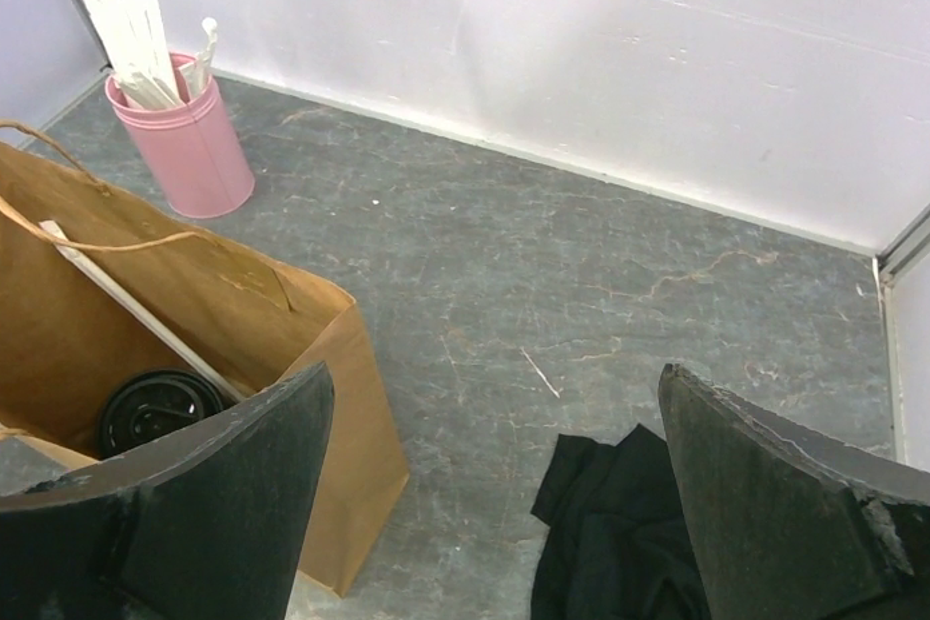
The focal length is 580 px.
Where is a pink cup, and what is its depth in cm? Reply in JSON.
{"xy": [186, 142], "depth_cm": 61.7}
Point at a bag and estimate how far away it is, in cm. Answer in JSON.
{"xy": [42, 342], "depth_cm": 39.6}
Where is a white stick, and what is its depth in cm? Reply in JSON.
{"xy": [171, 336], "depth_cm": 44.4}
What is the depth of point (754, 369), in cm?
63.9
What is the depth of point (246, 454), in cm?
9.8
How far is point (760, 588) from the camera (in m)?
0.092
